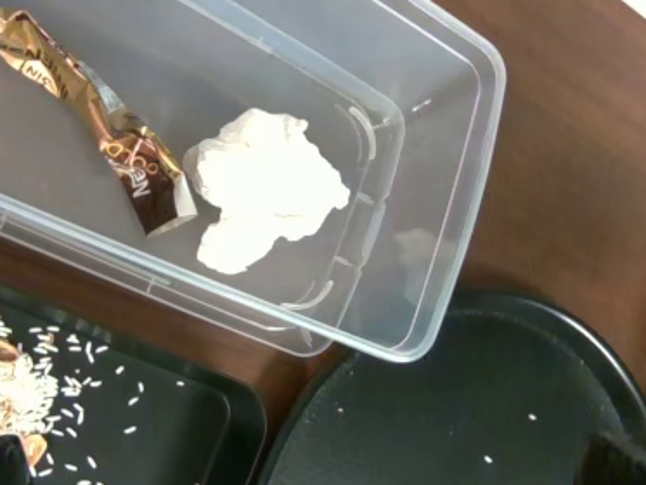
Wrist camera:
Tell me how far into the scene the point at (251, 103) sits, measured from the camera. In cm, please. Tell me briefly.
Estimated at 36.9 centimeters.
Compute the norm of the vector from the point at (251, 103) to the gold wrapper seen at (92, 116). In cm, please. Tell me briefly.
Just about 10.8 centimeters.
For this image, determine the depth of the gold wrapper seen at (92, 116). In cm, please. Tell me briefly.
About 29.6 centimeters.
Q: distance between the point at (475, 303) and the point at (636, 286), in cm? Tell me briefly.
approx 18.8 centimeters
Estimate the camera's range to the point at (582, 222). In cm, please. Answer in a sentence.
That's 48.1 centimeters.
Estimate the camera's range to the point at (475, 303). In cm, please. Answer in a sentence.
The depth is 40.7 centimeters.
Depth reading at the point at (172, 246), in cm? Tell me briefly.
33.1 centimeters, roughly.
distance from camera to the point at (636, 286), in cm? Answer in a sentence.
The camera is 49.6 centimeters from the point at (636, 286).
